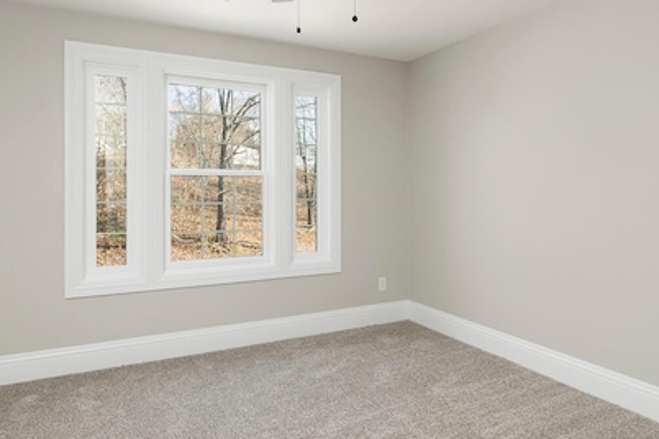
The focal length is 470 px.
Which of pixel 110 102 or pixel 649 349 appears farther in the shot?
pixel 110 102

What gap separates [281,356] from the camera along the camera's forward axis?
3.52 m

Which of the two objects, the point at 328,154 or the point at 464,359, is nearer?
the point at 464,359

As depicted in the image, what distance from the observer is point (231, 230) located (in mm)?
3839

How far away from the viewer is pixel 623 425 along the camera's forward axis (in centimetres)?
256

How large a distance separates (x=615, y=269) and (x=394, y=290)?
2.00m

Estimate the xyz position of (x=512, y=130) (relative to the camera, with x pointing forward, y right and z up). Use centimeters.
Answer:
(340, 132, 65)

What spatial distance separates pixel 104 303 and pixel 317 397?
1.62m

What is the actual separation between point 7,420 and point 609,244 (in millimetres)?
3511

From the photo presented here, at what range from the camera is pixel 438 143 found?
4.09m

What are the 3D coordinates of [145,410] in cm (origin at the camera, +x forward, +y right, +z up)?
(266, -104, -107)

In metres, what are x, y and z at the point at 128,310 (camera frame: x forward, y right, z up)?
(3.33, -1.44, -0.64)

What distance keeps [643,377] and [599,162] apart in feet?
4.02

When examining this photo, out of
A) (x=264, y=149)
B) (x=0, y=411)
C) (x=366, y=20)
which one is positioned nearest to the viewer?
(x=0, y=411)

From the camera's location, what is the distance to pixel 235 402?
278cm

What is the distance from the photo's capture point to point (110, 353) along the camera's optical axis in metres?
3.27

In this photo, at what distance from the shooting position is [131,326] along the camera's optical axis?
3352 millimetres

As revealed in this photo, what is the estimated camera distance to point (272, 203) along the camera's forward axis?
3901 millimetres

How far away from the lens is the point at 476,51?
364 centimetres

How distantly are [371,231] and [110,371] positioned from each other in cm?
237

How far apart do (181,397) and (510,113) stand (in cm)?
292

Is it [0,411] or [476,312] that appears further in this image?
[476,312]

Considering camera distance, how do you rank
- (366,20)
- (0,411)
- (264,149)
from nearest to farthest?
1. (0,411)
2. (366,20)
3. (264,149)
